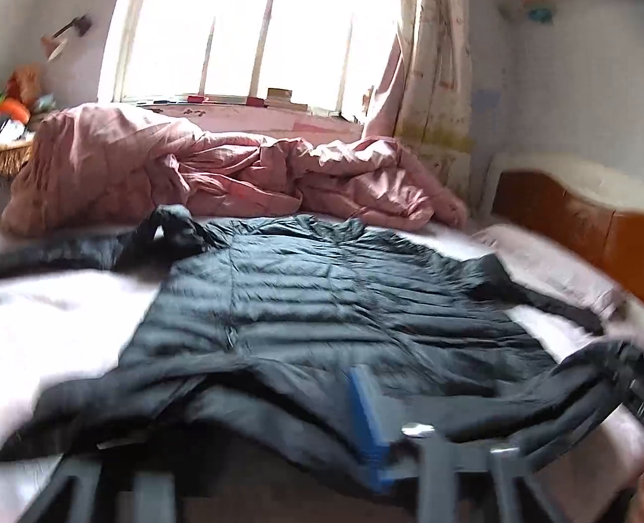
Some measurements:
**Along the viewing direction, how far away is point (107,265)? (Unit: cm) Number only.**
35.3

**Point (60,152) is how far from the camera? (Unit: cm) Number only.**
36.2

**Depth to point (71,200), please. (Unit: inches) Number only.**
15.9

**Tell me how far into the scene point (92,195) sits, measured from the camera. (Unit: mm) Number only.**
444

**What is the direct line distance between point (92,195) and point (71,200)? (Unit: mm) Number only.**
47

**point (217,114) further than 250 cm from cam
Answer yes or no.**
no

